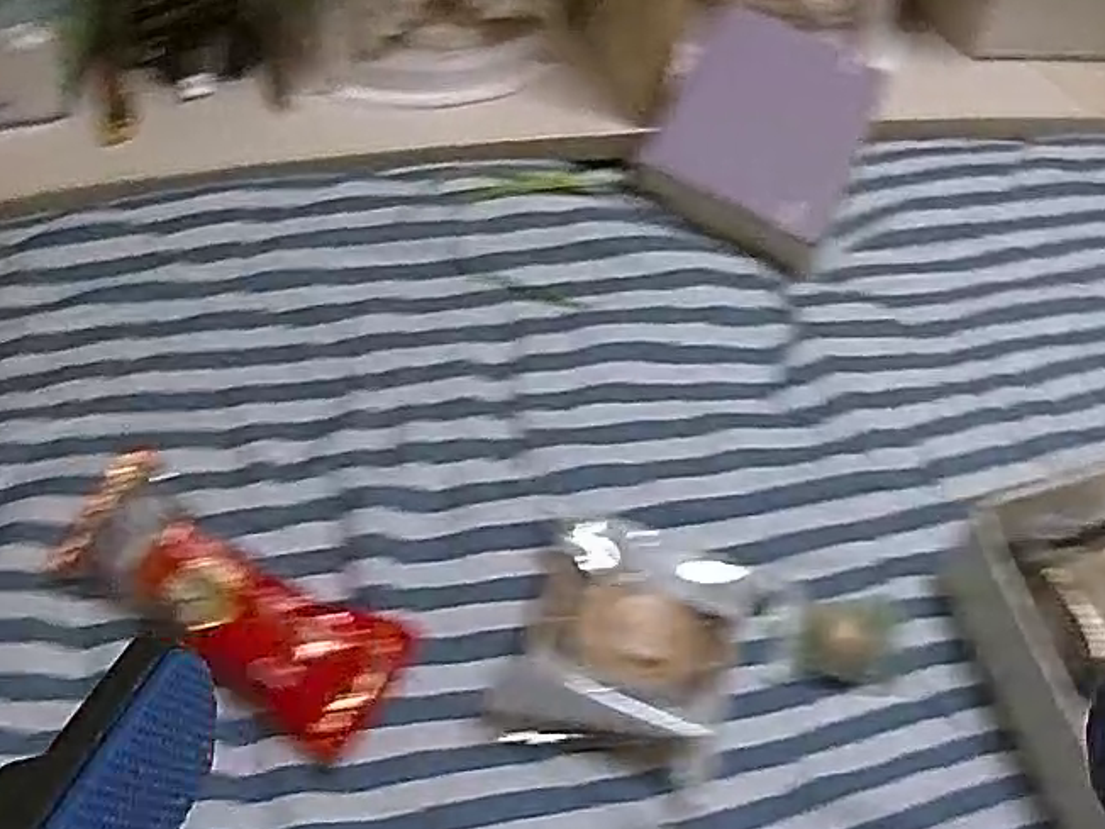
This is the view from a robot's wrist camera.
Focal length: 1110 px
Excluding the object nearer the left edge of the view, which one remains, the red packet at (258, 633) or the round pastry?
the round pastry
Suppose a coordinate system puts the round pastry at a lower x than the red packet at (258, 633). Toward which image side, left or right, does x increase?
left
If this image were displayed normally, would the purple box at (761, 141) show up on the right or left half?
right
